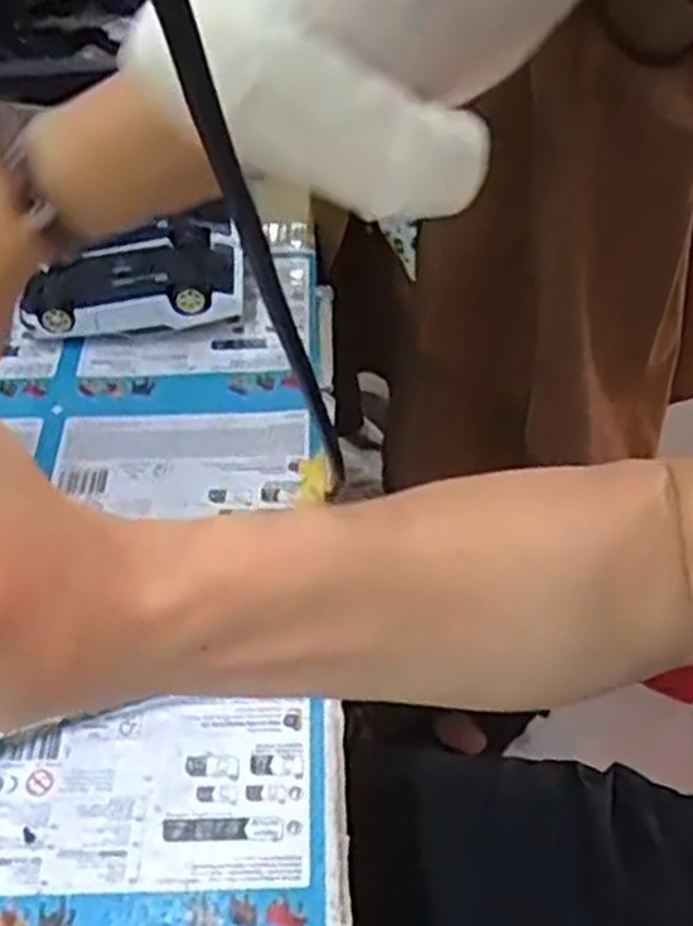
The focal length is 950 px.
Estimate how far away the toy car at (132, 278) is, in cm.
57.1
